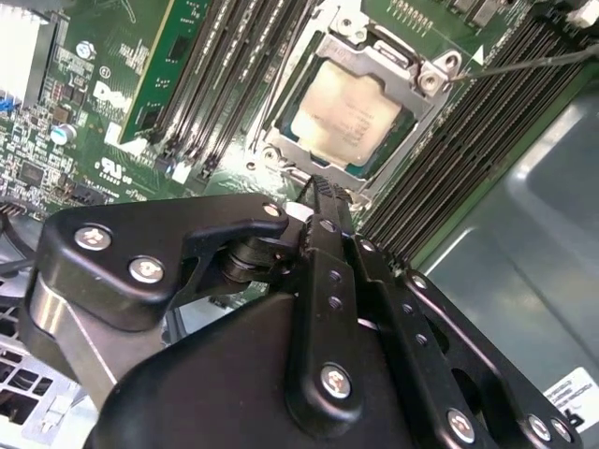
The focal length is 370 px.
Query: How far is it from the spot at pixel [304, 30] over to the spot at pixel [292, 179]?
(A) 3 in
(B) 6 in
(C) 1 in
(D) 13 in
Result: A
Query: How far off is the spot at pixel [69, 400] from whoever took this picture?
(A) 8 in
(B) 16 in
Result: A
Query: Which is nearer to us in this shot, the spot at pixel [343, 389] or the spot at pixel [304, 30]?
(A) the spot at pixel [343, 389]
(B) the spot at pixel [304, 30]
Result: A
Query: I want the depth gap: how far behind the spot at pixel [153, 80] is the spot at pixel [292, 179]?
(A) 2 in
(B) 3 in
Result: A
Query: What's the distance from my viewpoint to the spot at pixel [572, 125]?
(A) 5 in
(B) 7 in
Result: B
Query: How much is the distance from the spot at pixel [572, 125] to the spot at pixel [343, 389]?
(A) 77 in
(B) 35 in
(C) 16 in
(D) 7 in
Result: D
